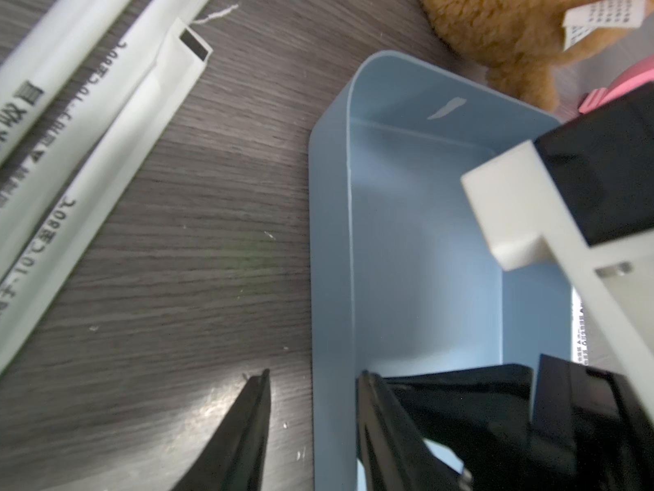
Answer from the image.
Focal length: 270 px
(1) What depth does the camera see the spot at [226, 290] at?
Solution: Roughly 110mm
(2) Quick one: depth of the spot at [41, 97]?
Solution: Roughly 75mm
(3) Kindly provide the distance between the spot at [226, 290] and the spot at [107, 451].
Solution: Roughly 62mm
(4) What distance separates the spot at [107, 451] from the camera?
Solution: Roughly 90mm
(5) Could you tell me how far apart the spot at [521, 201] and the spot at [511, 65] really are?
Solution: Roughly 137mm
